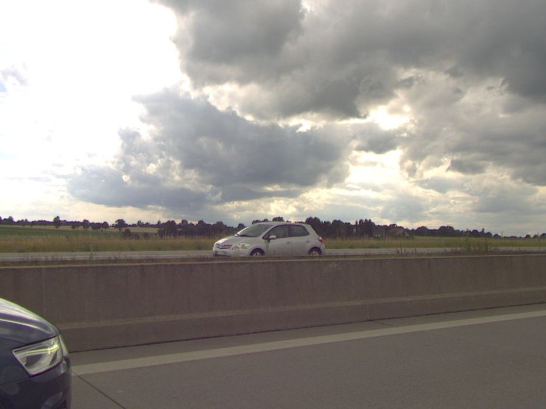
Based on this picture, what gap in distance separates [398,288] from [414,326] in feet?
4.13

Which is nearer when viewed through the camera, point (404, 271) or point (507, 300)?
point (404, 271)

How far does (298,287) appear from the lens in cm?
820

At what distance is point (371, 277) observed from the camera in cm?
919

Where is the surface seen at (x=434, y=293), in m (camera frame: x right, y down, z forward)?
(2.68, 1.44, 10.07)

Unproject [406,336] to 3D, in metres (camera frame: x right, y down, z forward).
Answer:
(1.68, 1.62, 7.55)

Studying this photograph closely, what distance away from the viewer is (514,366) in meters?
6.29

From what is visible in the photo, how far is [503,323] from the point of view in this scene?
28.9 feet

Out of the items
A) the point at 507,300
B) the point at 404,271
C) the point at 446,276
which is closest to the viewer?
the point at 404,271

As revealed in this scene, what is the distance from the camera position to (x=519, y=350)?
7.07 metres

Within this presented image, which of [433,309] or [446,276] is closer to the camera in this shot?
[433,309]

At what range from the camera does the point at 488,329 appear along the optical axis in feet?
27.3

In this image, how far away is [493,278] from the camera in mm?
11363

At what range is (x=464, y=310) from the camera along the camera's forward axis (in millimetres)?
9903

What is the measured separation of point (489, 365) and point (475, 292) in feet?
15.8

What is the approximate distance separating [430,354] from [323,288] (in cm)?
211

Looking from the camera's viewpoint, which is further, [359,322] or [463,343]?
[359,322]

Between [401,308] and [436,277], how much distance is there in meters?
1.17

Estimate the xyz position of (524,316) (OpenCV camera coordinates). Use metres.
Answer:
(3.89, 1.69, 9.65)

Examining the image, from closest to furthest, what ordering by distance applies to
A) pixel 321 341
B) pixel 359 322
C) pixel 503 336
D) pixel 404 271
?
1. pixel 321 341
2. pixel 503 336
3. pixel 359 322
4. pixel 404 271

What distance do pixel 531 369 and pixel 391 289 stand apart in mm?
3358

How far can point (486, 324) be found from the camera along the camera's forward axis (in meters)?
8.73

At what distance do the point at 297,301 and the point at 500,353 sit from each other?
2.54 meters
